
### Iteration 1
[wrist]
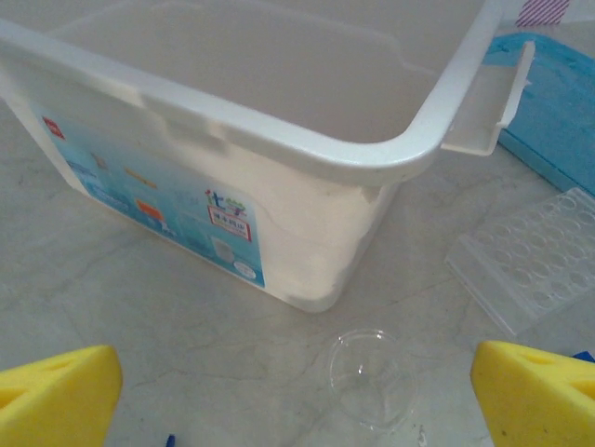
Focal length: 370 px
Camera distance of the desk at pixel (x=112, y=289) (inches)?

10.9

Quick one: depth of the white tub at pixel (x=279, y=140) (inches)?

4.9

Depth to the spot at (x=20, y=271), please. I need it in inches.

11.2

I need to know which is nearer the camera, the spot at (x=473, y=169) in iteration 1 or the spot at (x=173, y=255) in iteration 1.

spot at (x=173, y=255) in iteration 1


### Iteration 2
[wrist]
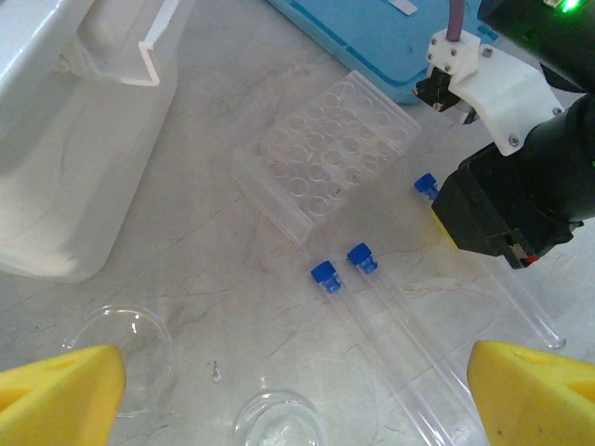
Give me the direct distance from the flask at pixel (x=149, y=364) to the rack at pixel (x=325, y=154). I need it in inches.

7.1

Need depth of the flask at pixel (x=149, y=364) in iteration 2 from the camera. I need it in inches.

8.6

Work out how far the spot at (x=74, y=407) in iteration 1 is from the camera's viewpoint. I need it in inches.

3.0

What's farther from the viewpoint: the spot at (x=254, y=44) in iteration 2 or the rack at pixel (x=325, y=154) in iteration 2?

spot at (x=254, y=44) in iteration 2

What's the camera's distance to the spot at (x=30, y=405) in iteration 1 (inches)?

2.5

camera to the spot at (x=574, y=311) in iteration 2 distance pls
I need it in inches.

11.2

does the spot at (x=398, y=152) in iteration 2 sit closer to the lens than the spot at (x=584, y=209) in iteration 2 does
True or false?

false

